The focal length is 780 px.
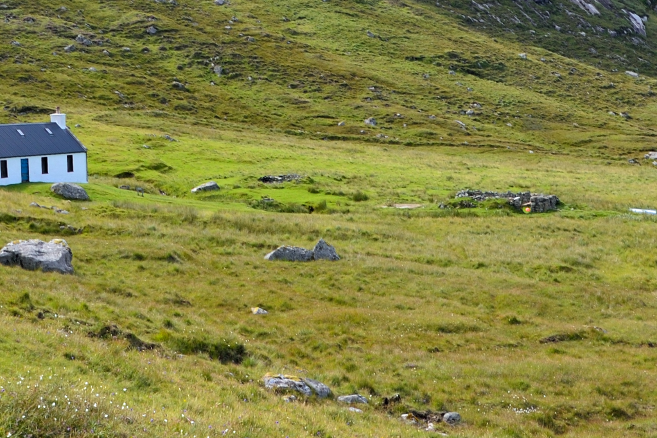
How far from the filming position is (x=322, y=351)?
33731 millimetres

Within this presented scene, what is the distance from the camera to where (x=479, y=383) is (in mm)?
31770

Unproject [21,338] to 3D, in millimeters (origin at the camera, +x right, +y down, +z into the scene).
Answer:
(-8797, 3378, 23480)

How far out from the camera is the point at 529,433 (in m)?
27.4

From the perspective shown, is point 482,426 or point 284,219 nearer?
point 482,426

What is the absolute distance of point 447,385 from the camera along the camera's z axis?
3135 centimetres

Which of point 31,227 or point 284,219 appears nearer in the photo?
point 31,227

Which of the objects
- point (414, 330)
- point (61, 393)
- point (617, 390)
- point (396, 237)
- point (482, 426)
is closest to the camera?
point (61, 393)

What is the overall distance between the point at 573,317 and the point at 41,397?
111 ft

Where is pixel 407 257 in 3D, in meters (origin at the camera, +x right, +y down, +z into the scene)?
(5.50, 2.54, 53.96)

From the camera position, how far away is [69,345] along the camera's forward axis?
937 inches

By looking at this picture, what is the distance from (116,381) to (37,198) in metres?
39.4

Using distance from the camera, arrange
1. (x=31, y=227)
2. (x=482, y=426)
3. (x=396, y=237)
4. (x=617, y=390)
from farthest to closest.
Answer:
(x=396, y=237) → (x=31, y=227) → (x=617, y=390) → (x=482, y=426)

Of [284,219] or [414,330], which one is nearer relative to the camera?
[414,330]

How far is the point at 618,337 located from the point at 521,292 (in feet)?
25.4

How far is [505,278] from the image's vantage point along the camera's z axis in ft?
162

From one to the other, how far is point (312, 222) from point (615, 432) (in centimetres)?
3533

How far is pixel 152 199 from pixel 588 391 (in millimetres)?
40444

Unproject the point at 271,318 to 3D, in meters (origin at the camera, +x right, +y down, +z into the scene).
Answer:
(-2.61, 4.54, 37.39)

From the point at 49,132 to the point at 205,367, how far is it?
50.4 meters

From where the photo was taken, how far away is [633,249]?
61.9 m

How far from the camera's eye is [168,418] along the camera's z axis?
1696 cm

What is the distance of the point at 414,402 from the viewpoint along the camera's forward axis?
29.4 metres
